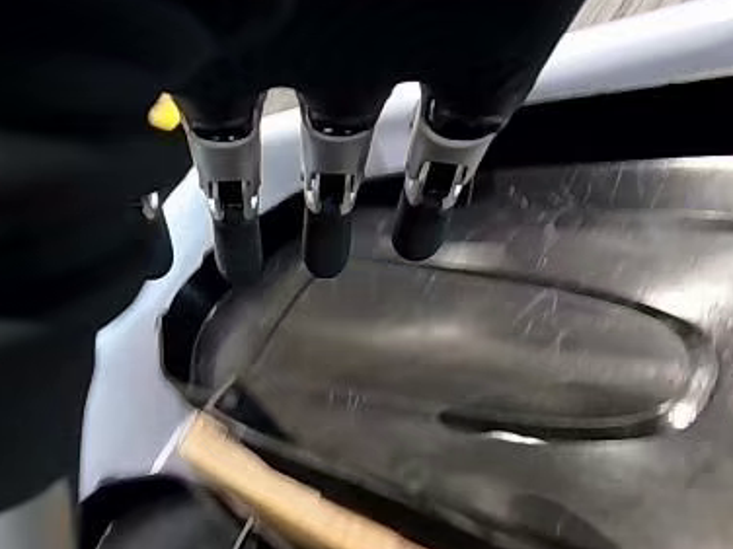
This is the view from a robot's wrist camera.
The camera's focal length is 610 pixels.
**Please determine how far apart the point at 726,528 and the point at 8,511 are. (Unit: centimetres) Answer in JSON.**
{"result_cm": 13.5}

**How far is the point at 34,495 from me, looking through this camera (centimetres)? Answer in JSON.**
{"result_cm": 6.2}

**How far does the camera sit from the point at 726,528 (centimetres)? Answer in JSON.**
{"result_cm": 13.2}

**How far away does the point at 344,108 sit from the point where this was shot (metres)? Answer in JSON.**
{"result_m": 0.101}

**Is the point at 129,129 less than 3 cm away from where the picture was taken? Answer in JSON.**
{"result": false}

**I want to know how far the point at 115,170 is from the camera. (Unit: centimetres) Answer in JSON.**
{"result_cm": 5.5}

